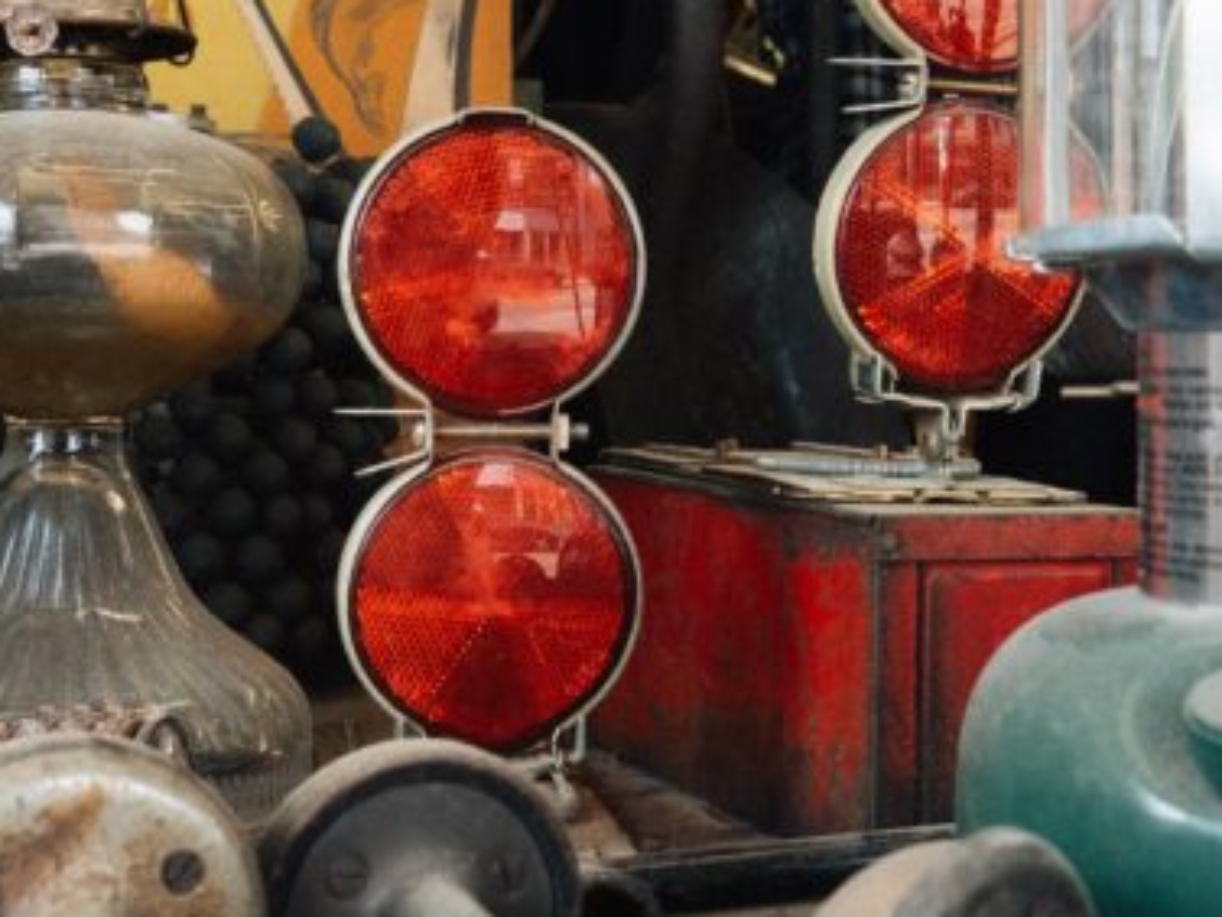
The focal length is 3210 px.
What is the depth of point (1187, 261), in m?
0.750
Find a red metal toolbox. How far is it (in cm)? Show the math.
Pixel: (827, 638)
Edge pixels: (593, 717), (1132, 560)
Size in pixels = √((1132 - 593)² + (717 - 560)²) = 561 px
True size ≈ 16.7 cm
Distance = focal length · true size / size in pixels = 3210 · 16.7 / 561 = 95.6 cm
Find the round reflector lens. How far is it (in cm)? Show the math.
Pixel: (492, 265)
Edge pixels: (346, 235), (638, 297)
Size in pixels = √((638 - 346)² + (297 - 235)²) = 299 px
True size ≈ 8.7 cm
Distance = focal length · true size / size in pixels = 3210 · 8.7 / 299 = 93.4 cm
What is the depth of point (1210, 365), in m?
0.749
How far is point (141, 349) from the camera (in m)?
0.903
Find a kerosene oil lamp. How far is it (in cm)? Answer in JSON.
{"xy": [63, 346], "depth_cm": 89.5}
